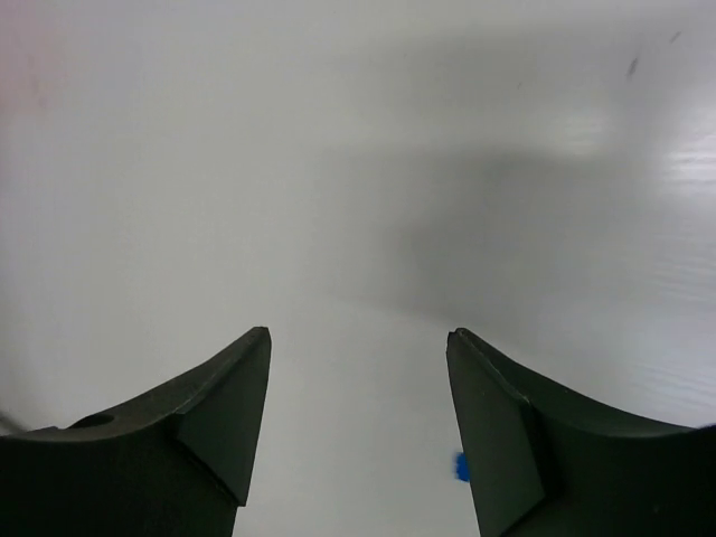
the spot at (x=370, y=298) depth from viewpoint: 28.1 cm
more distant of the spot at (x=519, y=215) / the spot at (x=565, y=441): the spot at (x=519, y=215)
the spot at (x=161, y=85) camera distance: 32.0 cm
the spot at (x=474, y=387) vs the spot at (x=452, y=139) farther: the spot at (x=452, y=139)
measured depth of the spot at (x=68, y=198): 43.3 cm
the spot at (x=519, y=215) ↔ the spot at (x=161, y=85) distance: 27.1 cm
